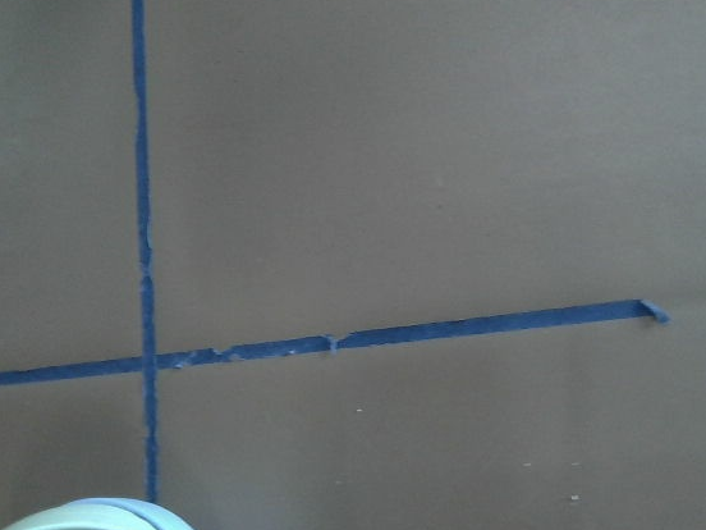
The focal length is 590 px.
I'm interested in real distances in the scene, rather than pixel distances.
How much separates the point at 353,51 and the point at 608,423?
0.917ft

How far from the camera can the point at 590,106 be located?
0.35m

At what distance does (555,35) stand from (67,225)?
0.35m

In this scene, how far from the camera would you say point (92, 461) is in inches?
15.51

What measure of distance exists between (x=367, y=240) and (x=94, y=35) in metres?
0.26

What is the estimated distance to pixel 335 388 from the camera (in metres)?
0.36

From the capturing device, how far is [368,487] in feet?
1.15

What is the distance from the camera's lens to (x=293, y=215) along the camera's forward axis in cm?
38.9

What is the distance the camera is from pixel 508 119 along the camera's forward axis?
14.37 inches

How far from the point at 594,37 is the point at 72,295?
0.38 metres

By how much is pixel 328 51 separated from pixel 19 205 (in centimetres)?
25.1

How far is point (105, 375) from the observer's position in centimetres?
40.2

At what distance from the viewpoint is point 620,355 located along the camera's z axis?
1.080ft

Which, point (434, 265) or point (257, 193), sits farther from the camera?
point (257, 193)

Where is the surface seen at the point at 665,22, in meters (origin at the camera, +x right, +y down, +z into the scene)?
(0.188, -0.145, 0.352)

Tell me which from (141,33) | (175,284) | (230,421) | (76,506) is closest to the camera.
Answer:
(76,506)

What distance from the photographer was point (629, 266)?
33.6 centimetres

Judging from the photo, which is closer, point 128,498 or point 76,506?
point 76,506

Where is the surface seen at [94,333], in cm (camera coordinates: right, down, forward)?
(-17.7, 4.7, 40.9)

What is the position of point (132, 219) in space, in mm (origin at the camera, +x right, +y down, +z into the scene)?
(-153, -32, 416)

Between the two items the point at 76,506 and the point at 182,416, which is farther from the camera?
the point at 182,416

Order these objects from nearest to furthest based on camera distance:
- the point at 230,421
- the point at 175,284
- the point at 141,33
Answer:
the point at 230,421 < the point at 175,284 < the point at 141,33

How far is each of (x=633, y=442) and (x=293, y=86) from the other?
304mm
